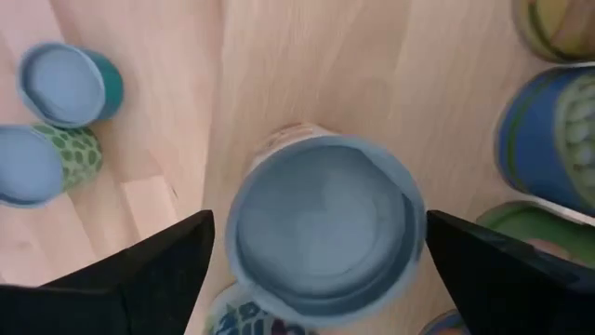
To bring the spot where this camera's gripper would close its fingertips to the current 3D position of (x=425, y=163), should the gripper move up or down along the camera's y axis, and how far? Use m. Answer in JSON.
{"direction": "up", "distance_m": 0.022}

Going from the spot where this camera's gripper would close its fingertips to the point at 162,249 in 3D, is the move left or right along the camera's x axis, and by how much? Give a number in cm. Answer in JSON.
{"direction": "left", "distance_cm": 4.3}

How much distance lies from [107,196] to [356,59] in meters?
0.267

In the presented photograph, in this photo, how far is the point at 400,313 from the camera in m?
0.176

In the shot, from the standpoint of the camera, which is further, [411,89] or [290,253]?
[411,89]

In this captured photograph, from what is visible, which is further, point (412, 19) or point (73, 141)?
point (73, 141)

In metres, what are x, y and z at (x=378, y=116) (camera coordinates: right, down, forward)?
(0.041, -0.026, 0.149)

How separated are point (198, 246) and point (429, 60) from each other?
13.3cm

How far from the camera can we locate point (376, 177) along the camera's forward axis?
10.8 centimetres

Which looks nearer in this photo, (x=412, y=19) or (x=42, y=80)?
(x=412, y=19)

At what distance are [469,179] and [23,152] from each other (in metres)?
0.305

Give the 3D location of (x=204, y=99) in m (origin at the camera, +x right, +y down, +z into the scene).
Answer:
(-0.083, -0.064, 0.275)

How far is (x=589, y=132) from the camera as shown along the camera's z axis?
0.367ft

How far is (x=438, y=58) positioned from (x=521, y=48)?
0.045m

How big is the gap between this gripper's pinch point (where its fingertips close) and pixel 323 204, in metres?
0.006

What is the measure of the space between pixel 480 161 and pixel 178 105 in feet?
0.793

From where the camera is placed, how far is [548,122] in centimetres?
12.8

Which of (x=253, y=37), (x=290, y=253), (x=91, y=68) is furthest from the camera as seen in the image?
(x=91, y=68)

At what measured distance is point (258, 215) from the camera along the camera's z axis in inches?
4.25

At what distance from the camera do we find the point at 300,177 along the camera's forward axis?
10.7 centimetres

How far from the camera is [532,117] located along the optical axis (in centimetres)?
13.6

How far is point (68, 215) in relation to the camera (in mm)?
288

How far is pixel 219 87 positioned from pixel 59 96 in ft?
0.613

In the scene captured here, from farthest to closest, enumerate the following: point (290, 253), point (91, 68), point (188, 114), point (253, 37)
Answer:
point (188, 114) → point (91, 68) → point (253, 37) → point (290, 253)

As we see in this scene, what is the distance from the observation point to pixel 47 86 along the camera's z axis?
238 millimetres

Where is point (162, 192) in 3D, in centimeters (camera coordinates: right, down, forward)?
(-12.9, 2.2, 29.1)

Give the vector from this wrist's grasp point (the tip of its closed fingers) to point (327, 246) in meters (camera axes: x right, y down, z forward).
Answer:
(0.001, 0.010, 0.003)
